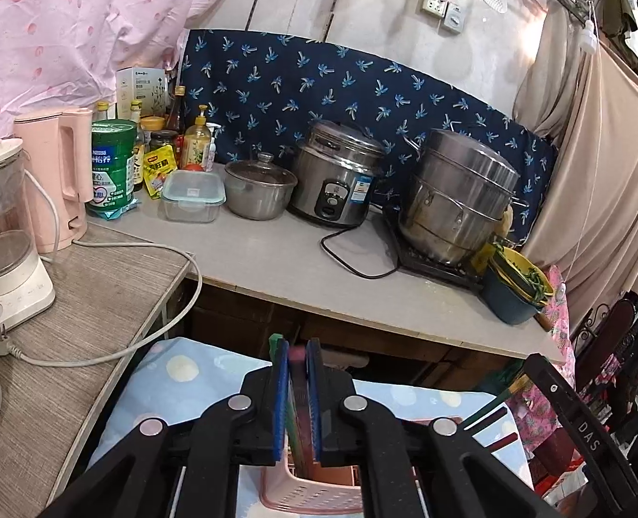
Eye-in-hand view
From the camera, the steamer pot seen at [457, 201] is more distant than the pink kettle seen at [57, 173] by 0.323 m.
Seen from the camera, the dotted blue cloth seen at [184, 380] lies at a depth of 0.341 m.
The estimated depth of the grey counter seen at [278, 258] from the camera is 0.598 m.
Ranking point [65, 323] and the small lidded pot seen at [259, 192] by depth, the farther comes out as the small lidded pot seen at [259, 192].
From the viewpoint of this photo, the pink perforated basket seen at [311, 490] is 0.180 m away.
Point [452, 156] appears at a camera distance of 0.606 m.
